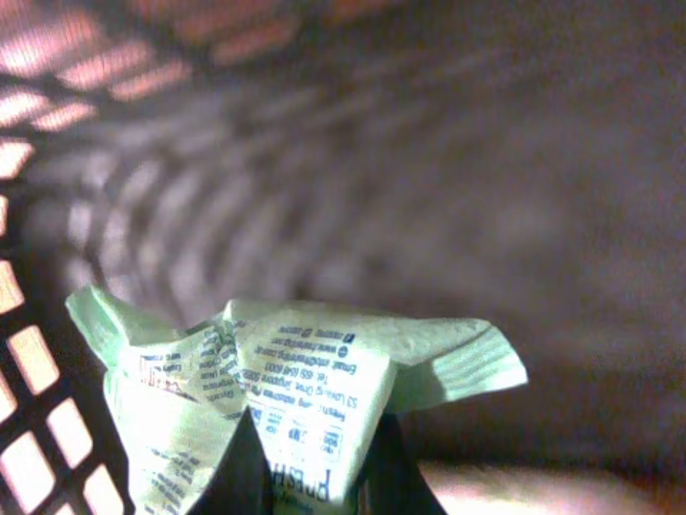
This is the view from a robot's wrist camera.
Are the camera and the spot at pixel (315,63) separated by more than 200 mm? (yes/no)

no

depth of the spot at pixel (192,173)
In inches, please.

7.1 in

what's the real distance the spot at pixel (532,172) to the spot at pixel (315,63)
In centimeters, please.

8.6 cm

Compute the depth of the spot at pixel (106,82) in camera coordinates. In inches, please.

5.6 in

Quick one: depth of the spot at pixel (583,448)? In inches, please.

7.8 in

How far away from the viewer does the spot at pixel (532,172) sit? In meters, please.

0.170 m

